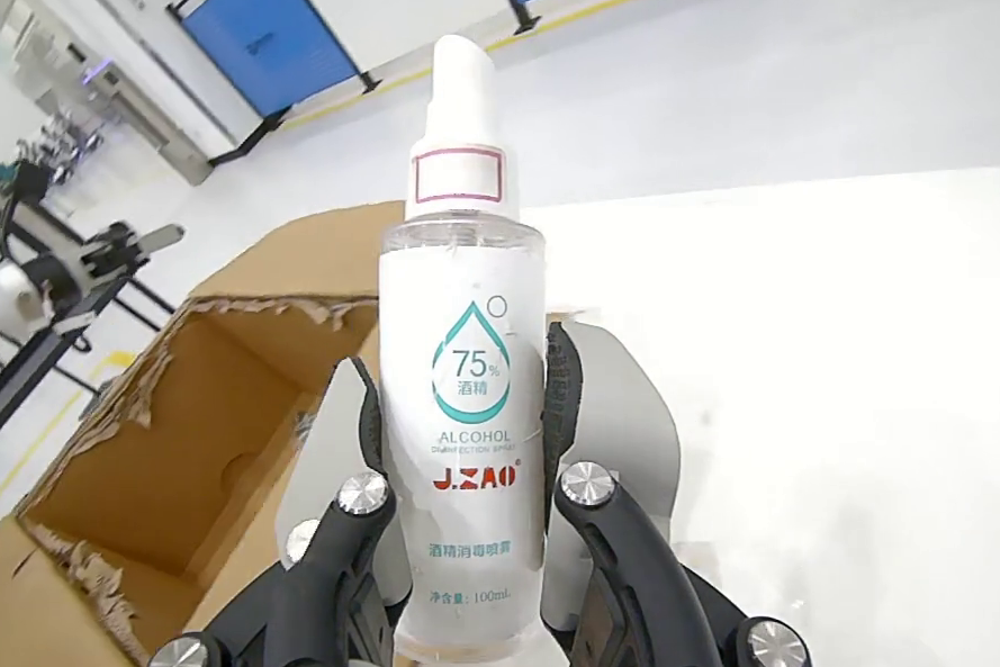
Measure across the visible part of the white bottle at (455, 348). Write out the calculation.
True size ≈ 3.4 cm
Edges: (380, 348), (543, 348)
Size in the image = 543 - 380 = 163 px
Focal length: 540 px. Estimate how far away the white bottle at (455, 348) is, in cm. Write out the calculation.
Depth = focal length * true size / size in the image = 540 * 3.4 / 163 = 11.3 cm
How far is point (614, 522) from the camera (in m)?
0.083
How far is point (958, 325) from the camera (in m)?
0.313
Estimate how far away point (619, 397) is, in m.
0.103
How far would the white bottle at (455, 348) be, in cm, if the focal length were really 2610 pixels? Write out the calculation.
Depth = focal length * true size / size in the image = 2610 * 3.4 / 163 = 54.4 cm
